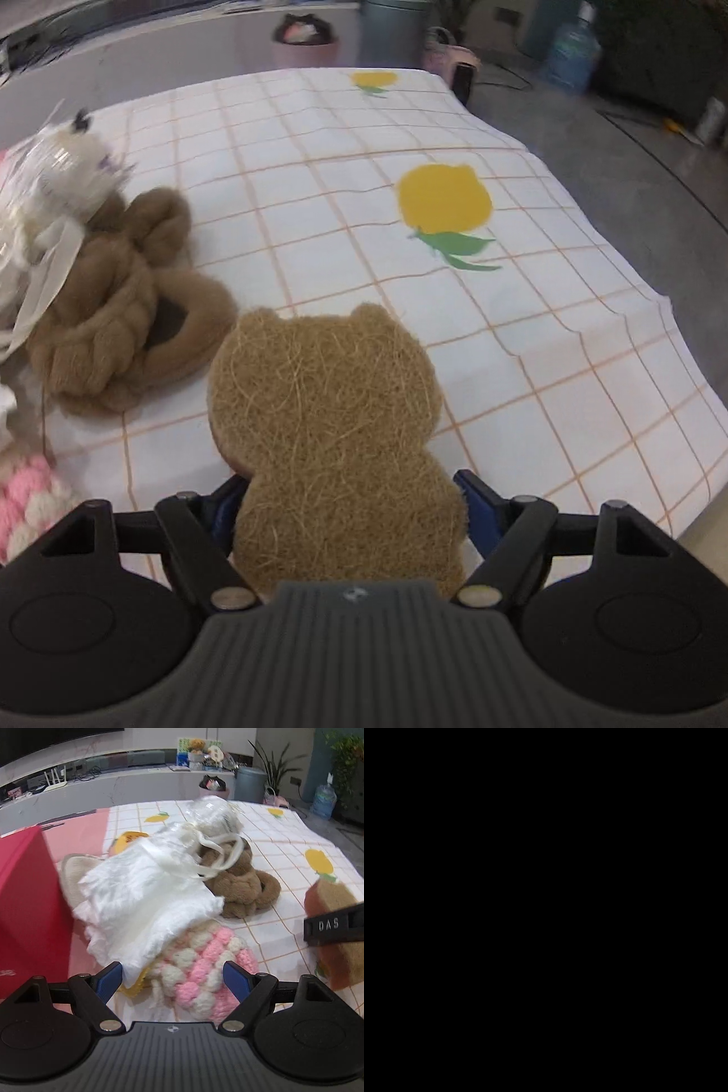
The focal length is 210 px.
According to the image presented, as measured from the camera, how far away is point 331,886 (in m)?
0.18

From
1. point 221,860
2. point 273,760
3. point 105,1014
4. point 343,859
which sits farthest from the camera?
point 273,760

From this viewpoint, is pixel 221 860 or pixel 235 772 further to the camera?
pixel 235 772

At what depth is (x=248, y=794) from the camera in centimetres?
138.3

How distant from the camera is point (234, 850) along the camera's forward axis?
0.22m

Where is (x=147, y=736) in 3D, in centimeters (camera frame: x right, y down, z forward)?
(-26.2, -142.8, 126.4)

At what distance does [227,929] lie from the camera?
187 millimetres

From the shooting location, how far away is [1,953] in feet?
0.31

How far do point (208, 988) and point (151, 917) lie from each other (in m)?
0.07

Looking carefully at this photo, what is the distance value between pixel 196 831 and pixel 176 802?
1.034 ft

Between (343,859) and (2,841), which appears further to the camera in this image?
(343,859)

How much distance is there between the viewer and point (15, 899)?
4.09 inches

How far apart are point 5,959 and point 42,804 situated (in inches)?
68.52

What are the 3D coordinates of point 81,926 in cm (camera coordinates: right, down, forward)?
(-11.1, 1.9, 21.4)

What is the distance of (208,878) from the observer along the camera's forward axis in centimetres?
20.8

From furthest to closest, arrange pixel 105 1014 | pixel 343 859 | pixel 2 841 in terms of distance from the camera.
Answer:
pixel 343 859
pixel 2 841
pixel 105 1014

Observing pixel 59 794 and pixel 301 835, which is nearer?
pixel 301 835

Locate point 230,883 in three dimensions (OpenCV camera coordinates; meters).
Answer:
(0.052, -0.028, 0.215)

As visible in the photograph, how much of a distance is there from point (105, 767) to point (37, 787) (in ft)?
2.10

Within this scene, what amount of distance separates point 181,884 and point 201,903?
2.9 cm

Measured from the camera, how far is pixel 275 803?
1.29 m

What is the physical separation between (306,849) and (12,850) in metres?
0.47

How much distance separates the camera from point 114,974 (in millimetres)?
115
